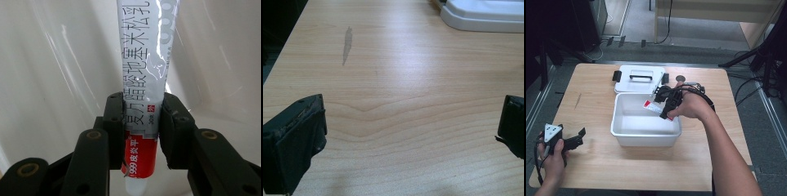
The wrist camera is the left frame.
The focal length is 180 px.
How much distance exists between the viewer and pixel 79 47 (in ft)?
0.705

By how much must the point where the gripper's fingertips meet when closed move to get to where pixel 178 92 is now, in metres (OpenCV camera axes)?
(0.053, -0.013, 0.108)

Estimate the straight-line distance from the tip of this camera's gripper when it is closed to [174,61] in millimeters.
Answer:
125

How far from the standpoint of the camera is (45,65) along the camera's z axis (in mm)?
216

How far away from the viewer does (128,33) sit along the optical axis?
3.05 inches

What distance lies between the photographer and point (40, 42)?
21.3cm

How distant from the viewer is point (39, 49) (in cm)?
21.3

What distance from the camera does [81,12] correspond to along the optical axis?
211 mm

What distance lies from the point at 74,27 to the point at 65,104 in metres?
0.096

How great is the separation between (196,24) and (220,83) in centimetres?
7.7

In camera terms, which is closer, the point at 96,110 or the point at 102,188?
the point at 102,188

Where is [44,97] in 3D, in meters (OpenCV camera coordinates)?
(-0.100, 0.000, 0.204)

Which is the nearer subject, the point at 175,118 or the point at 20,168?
the point at 20,168

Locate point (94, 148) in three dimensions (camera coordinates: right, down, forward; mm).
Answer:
(-13, 18, 63)

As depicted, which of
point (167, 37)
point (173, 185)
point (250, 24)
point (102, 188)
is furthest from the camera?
point (173, 185)

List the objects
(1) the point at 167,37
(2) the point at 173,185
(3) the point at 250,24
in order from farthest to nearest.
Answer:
(2) the point at 173,185, (3) the point at 250,24, (1) the point at 167,37

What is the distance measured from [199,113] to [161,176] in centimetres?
9.5

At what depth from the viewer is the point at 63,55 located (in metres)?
0.215

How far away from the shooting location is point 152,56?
81 millimetres

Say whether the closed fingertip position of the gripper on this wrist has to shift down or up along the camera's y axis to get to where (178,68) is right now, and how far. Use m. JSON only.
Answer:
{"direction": "up", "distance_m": 0.042}

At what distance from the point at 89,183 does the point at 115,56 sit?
18.2cm

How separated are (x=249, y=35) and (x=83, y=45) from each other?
19.3 centimetres

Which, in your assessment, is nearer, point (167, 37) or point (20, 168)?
point (20, 168)

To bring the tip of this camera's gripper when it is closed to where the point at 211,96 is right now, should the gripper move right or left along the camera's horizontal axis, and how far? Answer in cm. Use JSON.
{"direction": "right", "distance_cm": 9.4}

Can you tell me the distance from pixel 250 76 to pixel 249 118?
5.1cm

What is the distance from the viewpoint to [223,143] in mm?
67

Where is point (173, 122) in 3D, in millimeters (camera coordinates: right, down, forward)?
(19, 11, 78)
